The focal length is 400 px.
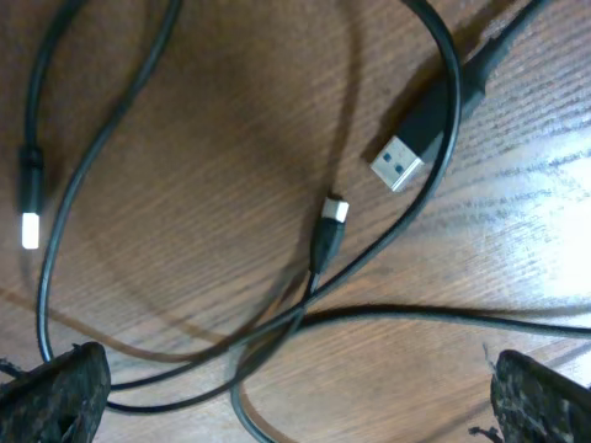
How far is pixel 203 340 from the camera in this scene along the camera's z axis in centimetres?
17.3

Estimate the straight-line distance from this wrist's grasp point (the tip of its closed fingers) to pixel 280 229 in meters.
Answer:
0.062

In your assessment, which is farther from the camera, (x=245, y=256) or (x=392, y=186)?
(x=245, y=256)

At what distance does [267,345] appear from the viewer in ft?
0.561

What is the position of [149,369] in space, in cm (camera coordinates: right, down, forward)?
(-6.7, 6.8, 18.4)

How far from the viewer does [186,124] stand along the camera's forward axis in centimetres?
13.4

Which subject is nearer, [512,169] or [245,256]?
[512,169]

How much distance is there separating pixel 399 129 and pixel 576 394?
8.3cm

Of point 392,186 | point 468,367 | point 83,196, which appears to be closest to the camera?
point 392,186

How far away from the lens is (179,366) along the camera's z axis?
18.1cm

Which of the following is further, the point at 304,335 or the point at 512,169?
the point at 304,335

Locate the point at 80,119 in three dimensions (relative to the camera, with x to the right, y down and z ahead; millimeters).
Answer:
(-73, -34, 136)

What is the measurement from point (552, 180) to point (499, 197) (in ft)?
0.057

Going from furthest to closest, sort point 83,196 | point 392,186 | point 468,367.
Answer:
point 468,367 → point 83,196 → point 392,186

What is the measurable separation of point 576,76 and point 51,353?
0.222 meters

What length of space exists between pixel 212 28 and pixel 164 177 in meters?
0.053

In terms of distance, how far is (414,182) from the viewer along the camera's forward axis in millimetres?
136

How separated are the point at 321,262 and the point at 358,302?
27 millimetres

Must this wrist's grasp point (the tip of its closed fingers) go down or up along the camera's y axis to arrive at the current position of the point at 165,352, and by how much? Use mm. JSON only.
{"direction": "down", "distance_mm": 24}

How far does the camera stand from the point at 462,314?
0.157 meters

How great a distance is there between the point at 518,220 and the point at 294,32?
3.90 inches

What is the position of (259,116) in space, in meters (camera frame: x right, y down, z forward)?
(-0.012, -0.034, 0.130)

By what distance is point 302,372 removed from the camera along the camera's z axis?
0.581 feet

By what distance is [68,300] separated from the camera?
0.170m

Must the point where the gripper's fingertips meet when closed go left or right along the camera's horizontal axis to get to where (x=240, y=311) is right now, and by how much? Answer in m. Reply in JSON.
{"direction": "left", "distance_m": 0.024}

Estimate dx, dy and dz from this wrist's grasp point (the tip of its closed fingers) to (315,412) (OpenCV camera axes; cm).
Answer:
(0.8, 5.6, 9.3)

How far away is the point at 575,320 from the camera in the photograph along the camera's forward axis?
0.155m
